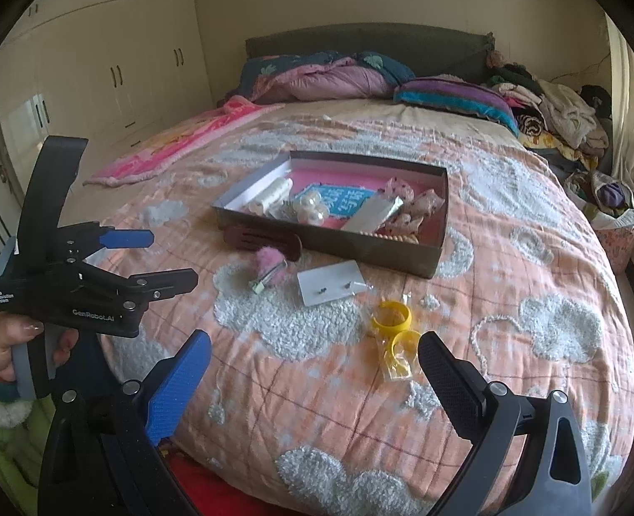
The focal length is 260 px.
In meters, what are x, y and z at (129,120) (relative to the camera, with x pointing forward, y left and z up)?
(1.637, 1.725, 1.280)

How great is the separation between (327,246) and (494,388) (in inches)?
9.21

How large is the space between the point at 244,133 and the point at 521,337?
896mm

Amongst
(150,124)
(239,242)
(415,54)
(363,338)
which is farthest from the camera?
(150,124)

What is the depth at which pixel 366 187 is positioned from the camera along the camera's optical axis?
0.402 m

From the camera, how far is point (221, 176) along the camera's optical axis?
49.8cm

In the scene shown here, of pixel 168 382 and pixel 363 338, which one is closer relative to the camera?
pixel 168 382

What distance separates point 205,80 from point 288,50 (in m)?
1.180

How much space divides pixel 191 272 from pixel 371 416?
0.171m

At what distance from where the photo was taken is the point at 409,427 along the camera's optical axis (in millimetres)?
153

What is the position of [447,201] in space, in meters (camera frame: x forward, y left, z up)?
(0.289, -0.164, 0.071)

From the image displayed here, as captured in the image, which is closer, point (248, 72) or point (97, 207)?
point (97, 207)

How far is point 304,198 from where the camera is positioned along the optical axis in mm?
313

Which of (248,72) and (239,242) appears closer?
(239,242)

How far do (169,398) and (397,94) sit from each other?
1.343 metres

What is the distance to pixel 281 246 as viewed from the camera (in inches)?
11.33

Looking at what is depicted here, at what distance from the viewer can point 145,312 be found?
261mm

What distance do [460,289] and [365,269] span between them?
0.105 m

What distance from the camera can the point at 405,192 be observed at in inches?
12.27

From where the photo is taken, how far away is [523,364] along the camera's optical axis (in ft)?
0.541

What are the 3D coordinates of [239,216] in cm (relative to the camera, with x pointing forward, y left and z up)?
(31.3, 9.8, 5.2)

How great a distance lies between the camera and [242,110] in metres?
0.984

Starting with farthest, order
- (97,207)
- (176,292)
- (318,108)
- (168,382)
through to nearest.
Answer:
(318,108)
(97,207)
(176,292)
(168,382)
